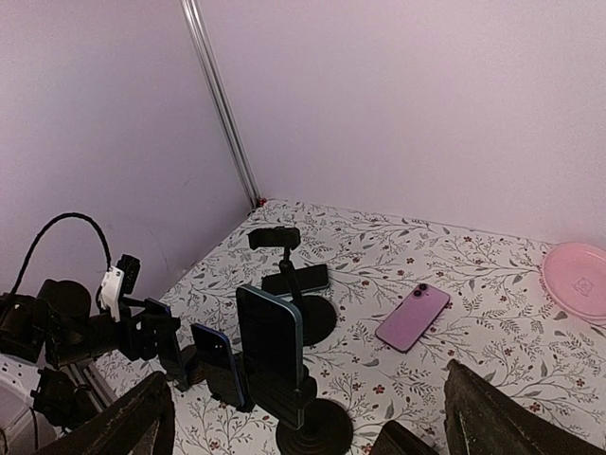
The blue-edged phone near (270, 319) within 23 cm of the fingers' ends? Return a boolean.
True

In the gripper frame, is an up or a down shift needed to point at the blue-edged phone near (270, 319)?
Down

